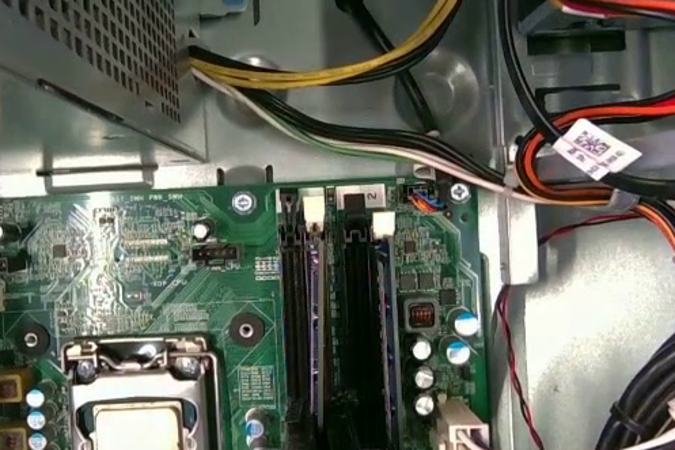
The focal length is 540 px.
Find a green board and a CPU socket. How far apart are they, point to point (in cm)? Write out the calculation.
Green board: pixel (113, 269), depth ≈ 18.5 cm
CPU socket: pixel (143, 392), depth ≈ 18.0 cm
Gap in the image plane ≈ 4.2 cm
Depth gap = 18.5 − 18.0 = 0.5 cm
Total distance = √(gap in the image plane² + depth gap²) = √(4.2² + 0.5²) = 4.2 cm
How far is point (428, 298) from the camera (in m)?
0.18
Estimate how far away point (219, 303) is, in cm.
18.4
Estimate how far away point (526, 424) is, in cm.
18.8
